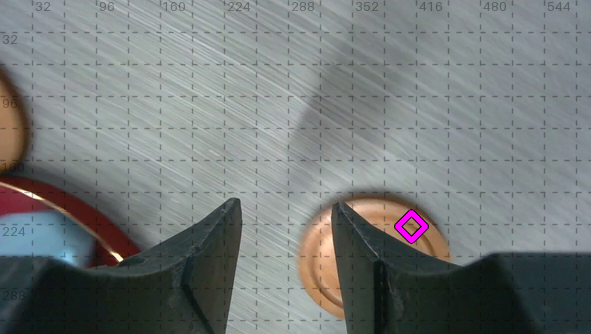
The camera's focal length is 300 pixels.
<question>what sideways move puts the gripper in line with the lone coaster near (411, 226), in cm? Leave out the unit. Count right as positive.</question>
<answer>+8.6</answer>
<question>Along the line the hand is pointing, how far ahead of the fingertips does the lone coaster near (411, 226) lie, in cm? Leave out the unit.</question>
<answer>2.1</answer>
